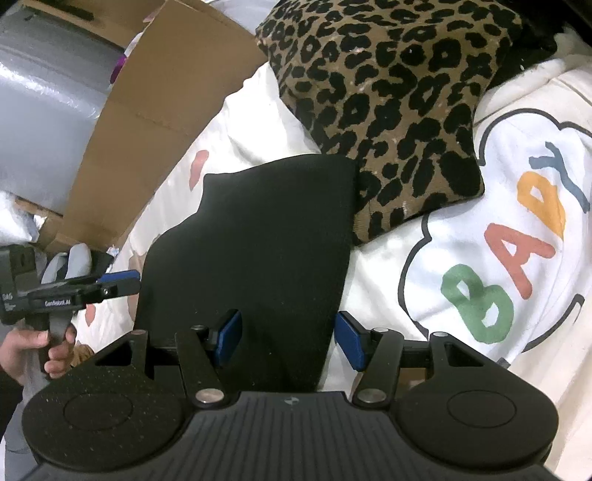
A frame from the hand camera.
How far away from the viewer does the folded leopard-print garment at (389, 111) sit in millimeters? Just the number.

161

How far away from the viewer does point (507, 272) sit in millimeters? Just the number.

111

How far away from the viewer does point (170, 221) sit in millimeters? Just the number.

440

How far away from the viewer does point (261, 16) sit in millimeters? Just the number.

307

